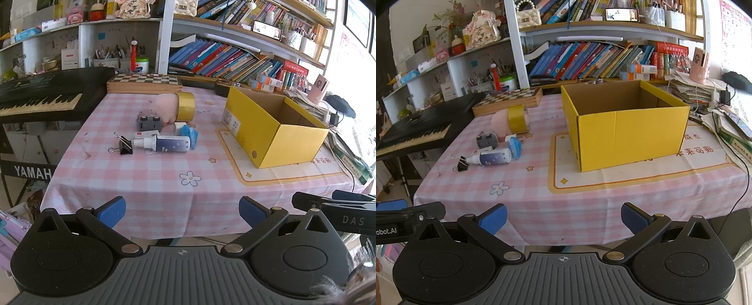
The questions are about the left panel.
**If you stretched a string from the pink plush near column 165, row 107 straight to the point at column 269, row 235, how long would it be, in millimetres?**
396

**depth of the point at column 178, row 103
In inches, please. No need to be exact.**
17

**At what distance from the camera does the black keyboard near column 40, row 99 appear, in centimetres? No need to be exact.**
49

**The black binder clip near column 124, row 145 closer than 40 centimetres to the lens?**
Yes.

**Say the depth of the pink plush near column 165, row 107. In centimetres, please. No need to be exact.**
42

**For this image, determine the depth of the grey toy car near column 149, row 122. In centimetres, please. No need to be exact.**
40

